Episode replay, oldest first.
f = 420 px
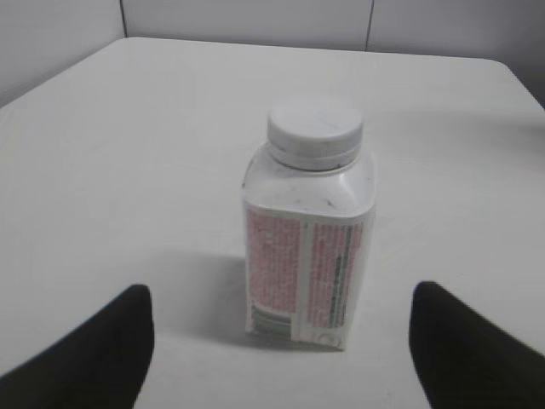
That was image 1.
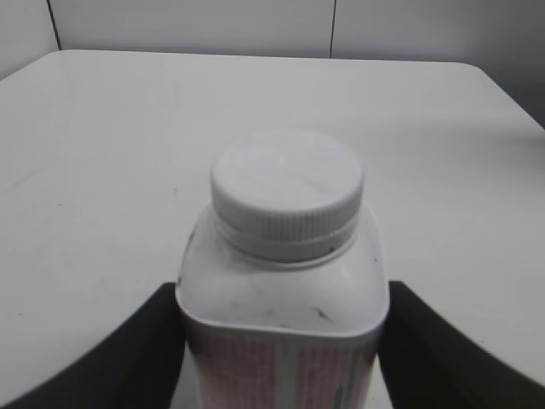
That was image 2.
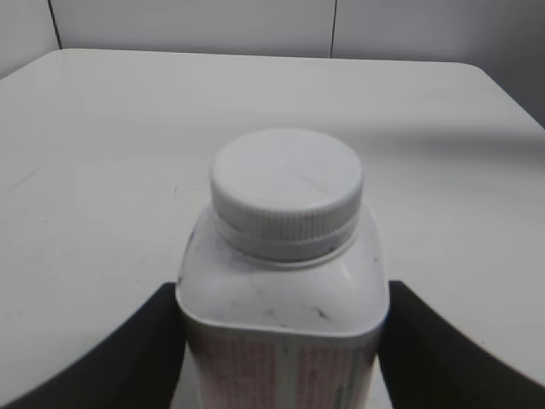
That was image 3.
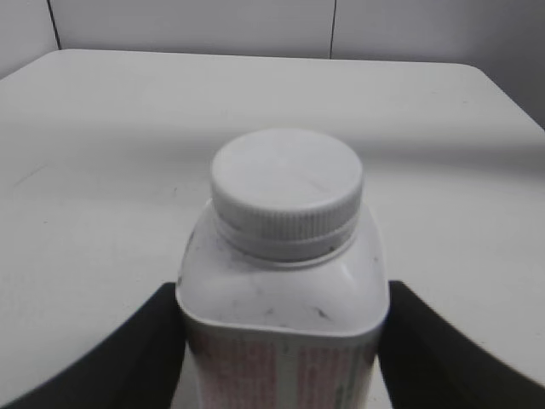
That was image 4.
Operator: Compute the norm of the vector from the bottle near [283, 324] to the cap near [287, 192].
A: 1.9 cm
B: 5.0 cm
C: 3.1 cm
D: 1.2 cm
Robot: C: 3.1 cm
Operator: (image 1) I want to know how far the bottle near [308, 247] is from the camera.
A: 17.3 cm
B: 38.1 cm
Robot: A: 17.3 cm
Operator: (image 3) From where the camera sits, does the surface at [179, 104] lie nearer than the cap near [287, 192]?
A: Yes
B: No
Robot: B: No
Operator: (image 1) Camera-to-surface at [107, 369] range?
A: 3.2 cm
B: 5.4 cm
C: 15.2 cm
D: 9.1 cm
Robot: D: 9.1 cm
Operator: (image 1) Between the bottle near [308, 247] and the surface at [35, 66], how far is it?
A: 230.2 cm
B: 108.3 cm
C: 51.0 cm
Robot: C: 51.0 cm
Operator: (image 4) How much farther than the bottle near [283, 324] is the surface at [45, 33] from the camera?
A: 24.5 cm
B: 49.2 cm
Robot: B: 49.2 cm
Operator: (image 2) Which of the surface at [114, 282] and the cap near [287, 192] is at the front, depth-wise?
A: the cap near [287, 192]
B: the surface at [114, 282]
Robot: A: the cap near [287, 192]
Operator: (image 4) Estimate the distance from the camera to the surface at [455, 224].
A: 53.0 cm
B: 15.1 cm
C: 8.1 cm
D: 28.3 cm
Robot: D: 28.3 cm
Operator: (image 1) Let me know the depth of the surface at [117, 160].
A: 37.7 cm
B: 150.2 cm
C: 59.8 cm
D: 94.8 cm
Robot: A: 37.7 cm
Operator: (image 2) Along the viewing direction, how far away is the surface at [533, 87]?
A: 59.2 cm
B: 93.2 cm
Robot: A: 59.2 cm
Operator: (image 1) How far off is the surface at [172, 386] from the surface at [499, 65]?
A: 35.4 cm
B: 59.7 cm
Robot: B: 59.7 cm
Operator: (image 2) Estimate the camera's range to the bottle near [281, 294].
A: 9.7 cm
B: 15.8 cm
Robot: A: 9.7 cm
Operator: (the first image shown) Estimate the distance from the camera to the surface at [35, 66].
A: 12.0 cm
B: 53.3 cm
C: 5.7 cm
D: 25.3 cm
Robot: B: 53.3 cm
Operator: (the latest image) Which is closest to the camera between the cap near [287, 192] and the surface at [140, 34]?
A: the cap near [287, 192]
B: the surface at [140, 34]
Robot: A: the cap near [287, 192]
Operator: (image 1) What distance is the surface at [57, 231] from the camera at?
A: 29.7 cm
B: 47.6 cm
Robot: A: 29.7 cm
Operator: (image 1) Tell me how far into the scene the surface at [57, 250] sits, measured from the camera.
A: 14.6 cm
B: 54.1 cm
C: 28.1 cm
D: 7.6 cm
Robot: C: 28.1 cm
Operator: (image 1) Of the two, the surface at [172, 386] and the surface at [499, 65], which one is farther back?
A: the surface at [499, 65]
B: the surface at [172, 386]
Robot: A: the surface at [499, 65]
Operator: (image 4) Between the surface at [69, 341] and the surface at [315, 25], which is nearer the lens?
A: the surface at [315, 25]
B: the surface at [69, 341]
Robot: B: the surface at [69, 341]
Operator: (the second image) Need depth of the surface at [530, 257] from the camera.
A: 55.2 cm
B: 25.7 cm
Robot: B: 25.7 cm
